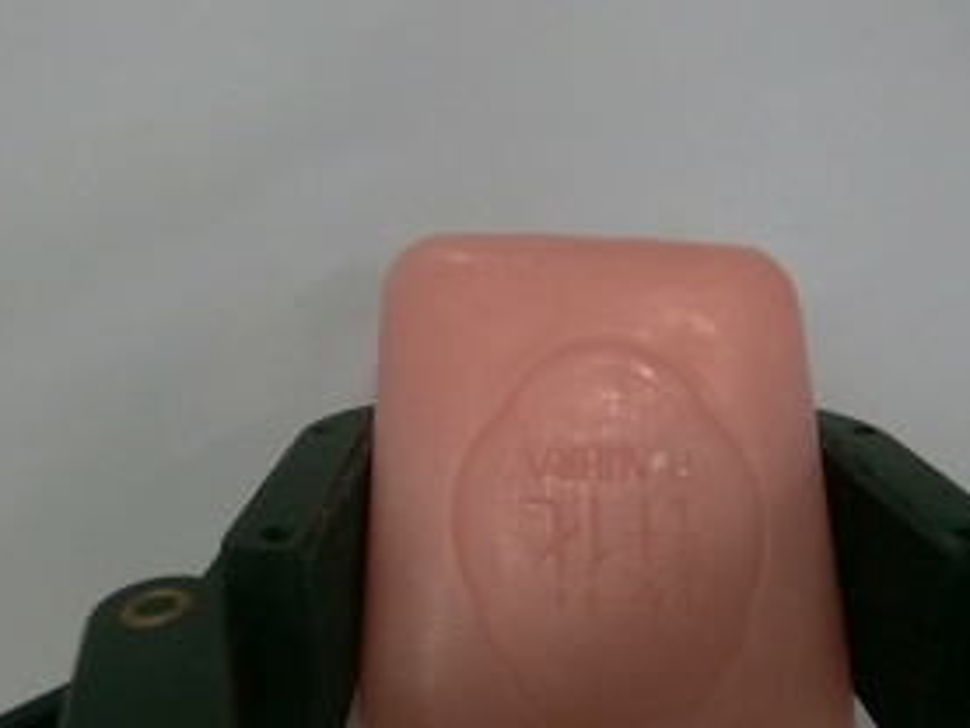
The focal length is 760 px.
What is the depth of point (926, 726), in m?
0.069
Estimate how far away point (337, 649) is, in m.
0.073
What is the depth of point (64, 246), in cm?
12.0
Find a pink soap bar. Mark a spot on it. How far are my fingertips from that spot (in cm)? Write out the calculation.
Where the fingertips would meet: pixel (569, 470), depth ≈ 11.4 cm
Pink soap bar: pixel (604, 673), depth ≈ 6.9 cm
Forward = object depth − fingertip depth = 6.9 − 11.4 = -4.5 cm
Right of the fingertips ≈ -0.1 cm
Down from the fingertips ≈ 1.6 cm
Straight-line distance = √(forward² + right² + down²) = √((-4.5)² + (-0.1)² + 1.6²) = 4.8 cm
